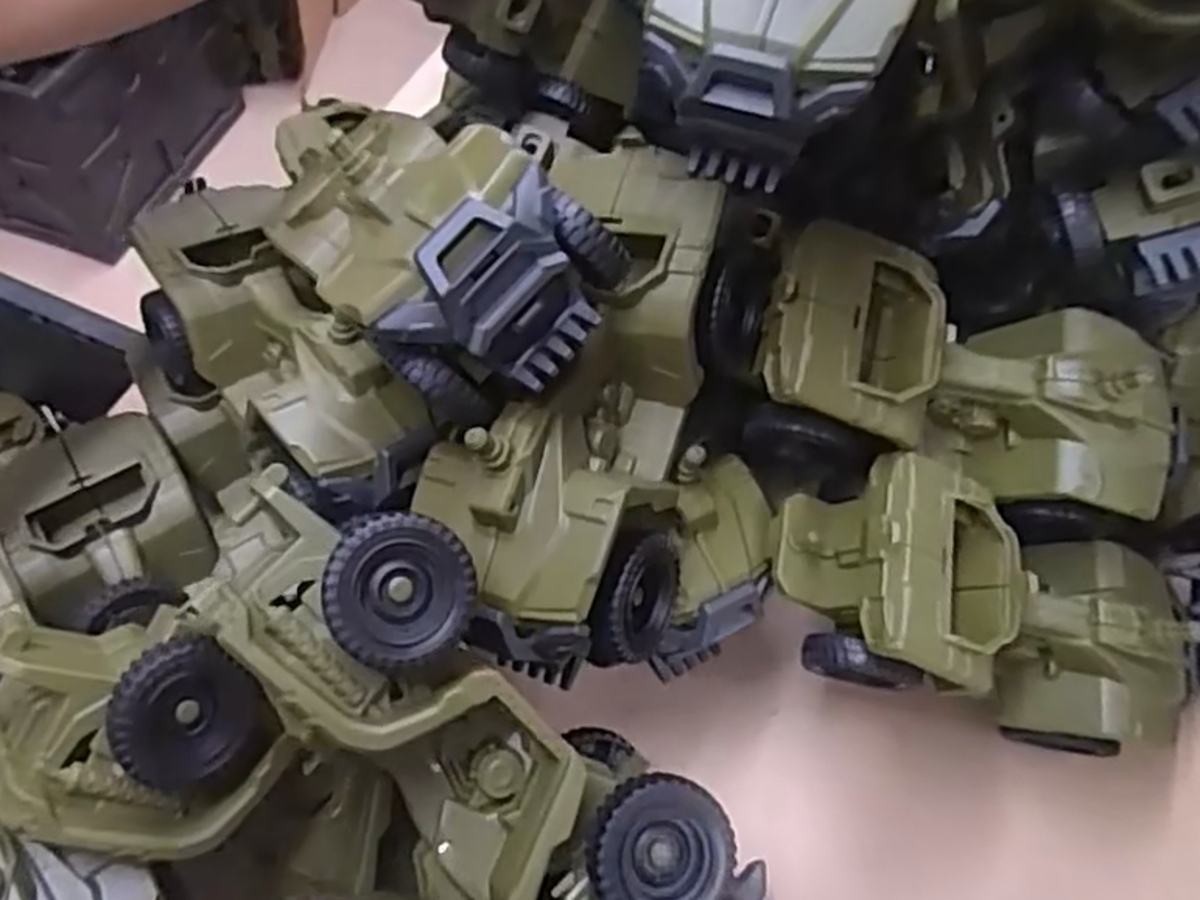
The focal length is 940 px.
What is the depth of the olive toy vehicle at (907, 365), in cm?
38.0
